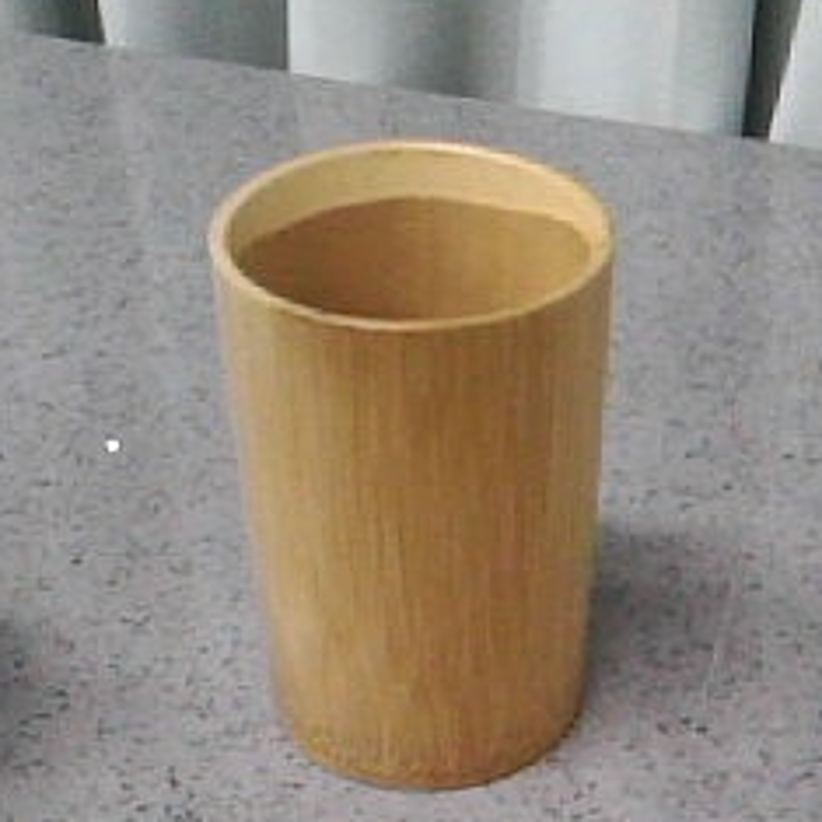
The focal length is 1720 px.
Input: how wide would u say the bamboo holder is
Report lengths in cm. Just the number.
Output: 8
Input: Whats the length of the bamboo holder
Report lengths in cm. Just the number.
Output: 14
